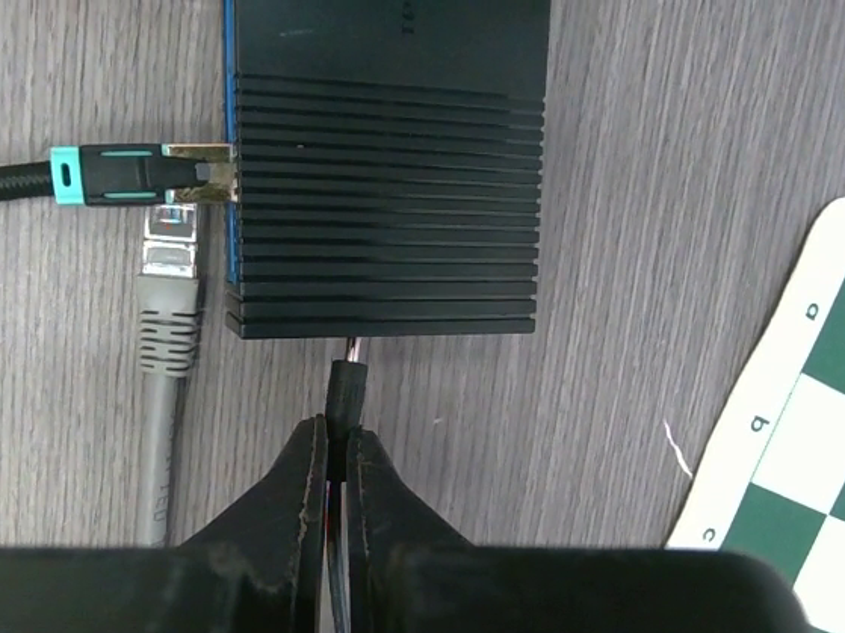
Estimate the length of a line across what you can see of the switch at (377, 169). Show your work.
Physical size ≈ 6.3 cm
Endpoints: (238, 169), (541, 169)
Size in the image = 541 − 238 = 303 px
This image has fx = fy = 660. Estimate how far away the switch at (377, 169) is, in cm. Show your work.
Depth = focal length × physical size / size in the image = 660 × 6.3 / 303 = 13.7 cm
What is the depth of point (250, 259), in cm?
12.5
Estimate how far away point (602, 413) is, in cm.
18.6
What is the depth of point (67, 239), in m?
0.14
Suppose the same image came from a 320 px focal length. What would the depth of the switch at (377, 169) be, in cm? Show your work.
Depth = focal length × physical size / size in the image = 320 × 6.3 / 303 = 6.7 cm
